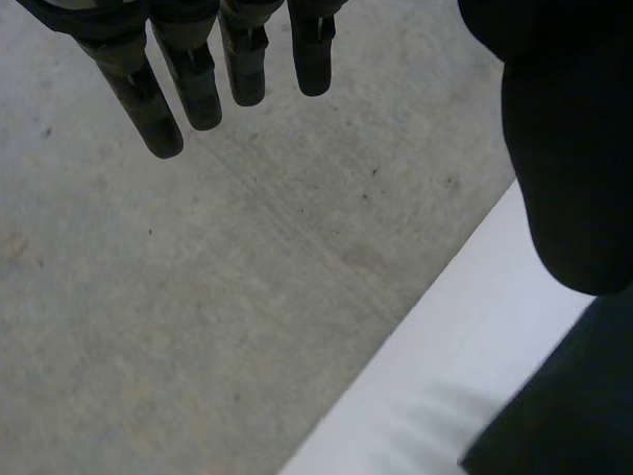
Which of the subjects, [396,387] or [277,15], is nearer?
[396,387]

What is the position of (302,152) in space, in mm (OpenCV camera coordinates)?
(-18, -116, 567)

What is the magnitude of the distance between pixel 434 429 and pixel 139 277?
0.372m

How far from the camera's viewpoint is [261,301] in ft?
1.716

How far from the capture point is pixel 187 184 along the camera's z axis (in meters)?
0.527

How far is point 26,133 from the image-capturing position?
1.628 ft

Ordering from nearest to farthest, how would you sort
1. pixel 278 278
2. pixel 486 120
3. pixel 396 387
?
pixel 396 387 < pixel 278 278 < pixel 486 120

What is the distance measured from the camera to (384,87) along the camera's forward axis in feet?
2.003

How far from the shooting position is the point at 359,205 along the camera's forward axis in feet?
1.876

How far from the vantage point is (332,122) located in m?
0.584

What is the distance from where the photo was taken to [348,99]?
0.595 meters

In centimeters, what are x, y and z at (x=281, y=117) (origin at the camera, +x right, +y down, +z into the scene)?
(-4.9, -16.6, 56.9)

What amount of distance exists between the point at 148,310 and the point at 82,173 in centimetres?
18.5

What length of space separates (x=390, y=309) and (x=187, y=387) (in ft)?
0.910

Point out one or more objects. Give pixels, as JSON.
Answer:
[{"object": "shorts", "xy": [579, 429]}]

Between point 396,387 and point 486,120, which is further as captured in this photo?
point 486,120

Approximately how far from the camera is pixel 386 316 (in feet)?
1.819

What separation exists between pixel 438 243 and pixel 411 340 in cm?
17.1
